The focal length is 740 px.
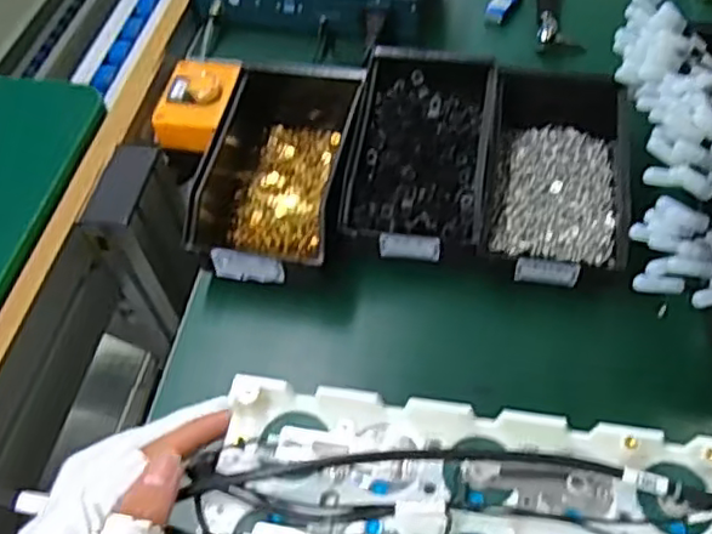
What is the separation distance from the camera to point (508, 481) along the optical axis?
1.075 ft

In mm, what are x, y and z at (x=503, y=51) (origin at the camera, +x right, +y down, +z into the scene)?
(146, -212, 705)

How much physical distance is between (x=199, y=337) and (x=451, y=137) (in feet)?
0.792

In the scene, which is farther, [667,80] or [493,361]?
[493,361]

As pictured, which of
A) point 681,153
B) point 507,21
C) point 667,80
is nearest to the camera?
point 681,153

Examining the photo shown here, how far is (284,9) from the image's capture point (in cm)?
71.9

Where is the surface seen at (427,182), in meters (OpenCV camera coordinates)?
(0.055, -0.065, 0.563)

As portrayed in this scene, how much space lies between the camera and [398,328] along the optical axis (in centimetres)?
56.1

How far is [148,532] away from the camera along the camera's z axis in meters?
0.312

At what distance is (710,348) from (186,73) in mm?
481

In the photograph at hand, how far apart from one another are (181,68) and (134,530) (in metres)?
0.455

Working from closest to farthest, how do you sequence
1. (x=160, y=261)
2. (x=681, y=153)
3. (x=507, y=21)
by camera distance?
(x=681, y=153) < (x=160, y=261) < (x=507, y=21)

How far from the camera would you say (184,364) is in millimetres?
550

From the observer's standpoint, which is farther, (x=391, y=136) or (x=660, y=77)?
(x=391, y=136)

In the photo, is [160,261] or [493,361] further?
[160,261]

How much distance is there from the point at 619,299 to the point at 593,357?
0.047 metres

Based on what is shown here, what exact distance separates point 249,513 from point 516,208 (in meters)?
0.309

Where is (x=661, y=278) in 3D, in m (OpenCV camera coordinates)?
(0.185, 0.007, 0.437)

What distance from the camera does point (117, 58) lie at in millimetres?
732

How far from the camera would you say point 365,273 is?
0.559 metres

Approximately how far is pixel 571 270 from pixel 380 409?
22.8 cm

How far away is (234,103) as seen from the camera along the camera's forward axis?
58.5cm

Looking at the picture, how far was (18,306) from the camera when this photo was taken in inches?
21.30
